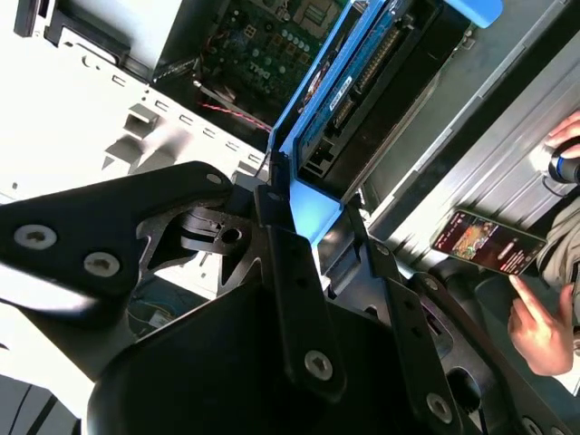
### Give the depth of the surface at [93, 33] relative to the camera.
Maybe 279 mm.

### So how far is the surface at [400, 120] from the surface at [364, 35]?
roughly 35 mm

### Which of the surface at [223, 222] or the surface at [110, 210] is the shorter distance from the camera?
The surface at [110, 210], by the look of it.

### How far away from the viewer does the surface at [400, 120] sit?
The surface at [400, 120] sits about 137 mm away.

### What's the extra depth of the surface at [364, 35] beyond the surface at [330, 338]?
Just about 63 mm.

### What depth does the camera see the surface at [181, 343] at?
Maybe 63 mm.

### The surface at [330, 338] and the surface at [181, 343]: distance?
Somewhere around 29 mm.

